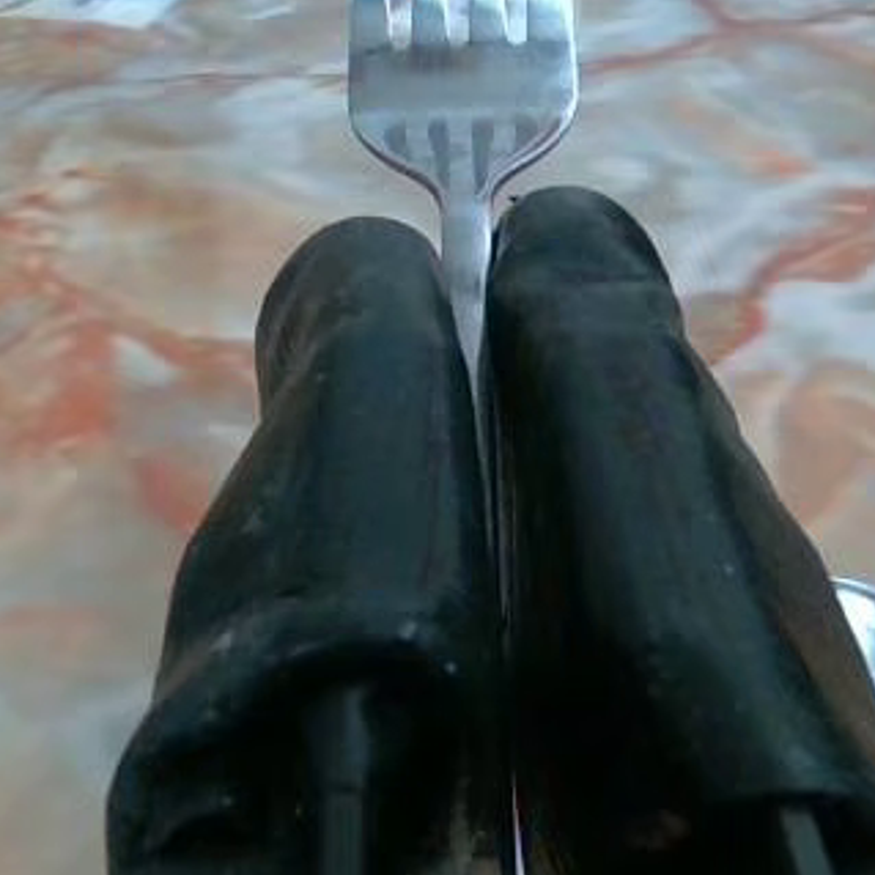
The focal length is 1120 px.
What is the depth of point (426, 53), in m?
0.121
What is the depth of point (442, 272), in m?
0.096
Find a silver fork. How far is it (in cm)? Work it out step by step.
Location: (462, 111)
Edge pixels: (349, 78), (577, 78)
Size in the image = 577 - 349 = 228 px
True size ≈ 2.5 cm
Depth = focal length × true size / size in the image = 1120 × 2.5 / 228 = 12.3 cm
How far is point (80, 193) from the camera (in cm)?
42.8
